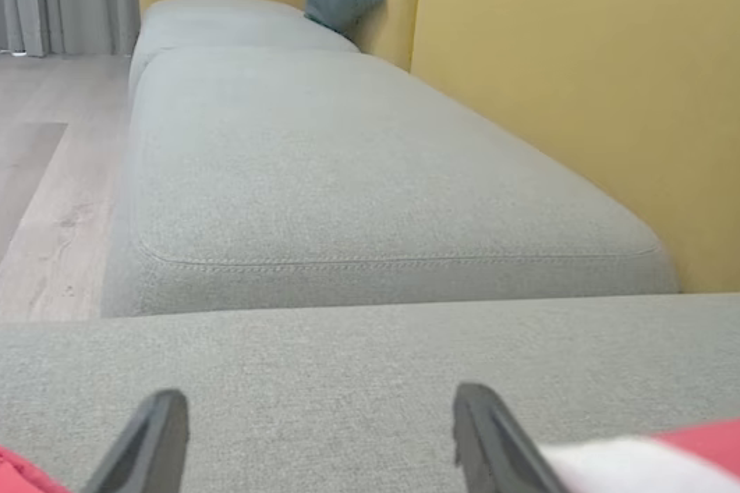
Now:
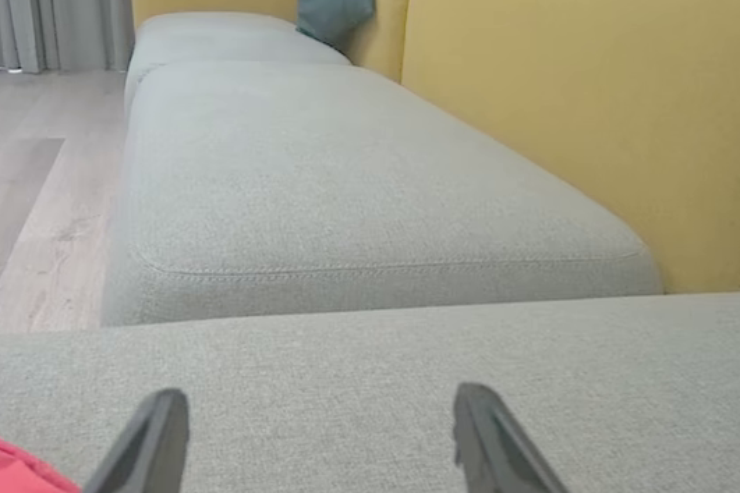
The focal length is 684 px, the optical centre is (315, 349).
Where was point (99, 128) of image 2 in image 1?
[103, 113]
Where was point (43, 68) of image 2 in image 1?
[48, 52]
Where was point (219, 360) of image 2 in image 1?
[221, 355]
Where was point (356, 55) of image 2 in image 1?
[364, 42]
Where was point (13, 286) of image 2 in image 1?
[13, 272]
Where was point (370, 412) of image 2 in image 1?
[380, 415]
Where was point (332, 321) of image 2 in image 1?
[340, 316]
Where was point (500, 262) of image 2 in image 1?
[513, 257]
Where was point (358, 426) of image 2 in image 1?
[368, 429]
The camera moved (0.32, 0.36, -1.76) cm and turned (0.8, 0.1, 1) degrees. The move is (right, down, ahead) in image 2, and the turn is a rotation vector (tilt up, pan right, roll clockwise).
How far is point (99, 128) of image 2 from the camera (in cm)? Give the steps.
In image 1: (103, 113)
Lens distortion: small
Without the rotation = (103, 113) rotated by (-0.8, -0.1, -1) degrees = (99, 127)
Disparity in y = 127 − 128 = -1 px, too small to triangulate
Depth by eye ≈ 240.7 cm
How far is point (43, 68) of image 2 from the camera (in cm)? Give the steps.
In image 1: (48, 52)
Lens distortion: small
Without the rotation = (48, 52) rotated by (-0.8, -0.1, -1) degrees = (43, 68)
Disparity in x = 43 − 43 = 0 px, too small to triangulate
Depth by eye ≈ 335.7 cm
